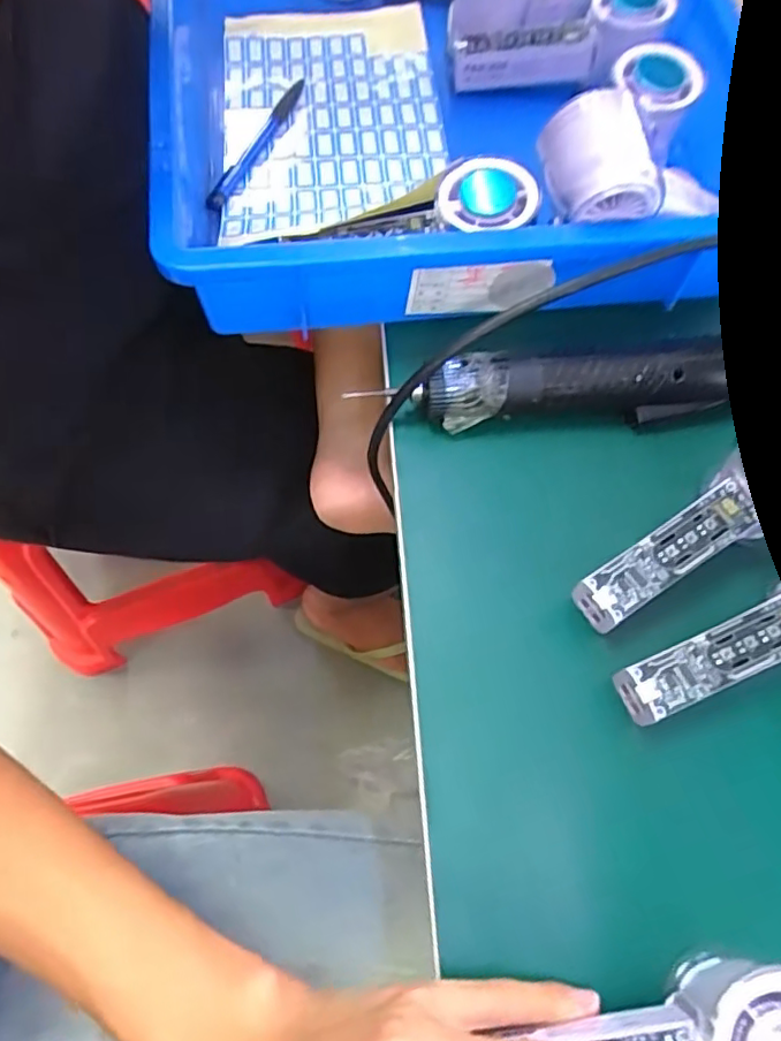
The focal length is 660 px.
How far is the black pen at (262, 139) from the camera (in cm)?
44.3
